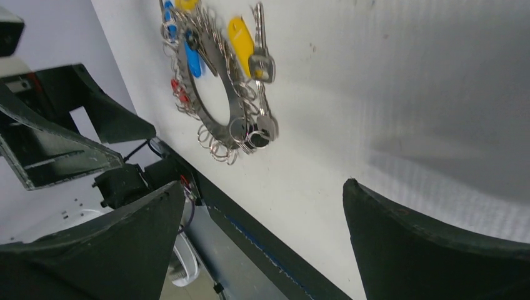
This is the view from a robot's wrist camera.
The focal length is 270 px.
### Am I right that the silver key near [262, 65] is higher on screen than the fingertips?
Yes.

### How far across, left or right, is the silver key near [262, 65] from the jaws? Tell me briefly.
Just about 0.1 centimeters left.

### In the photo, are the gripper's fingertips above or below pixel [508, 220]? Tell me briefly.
In the photo, the gripper's fingertips are above pixel [508, 220].

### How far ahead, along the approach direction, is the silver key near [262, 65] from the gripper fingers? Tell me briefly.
9.3 centimeters in the pointing direction.

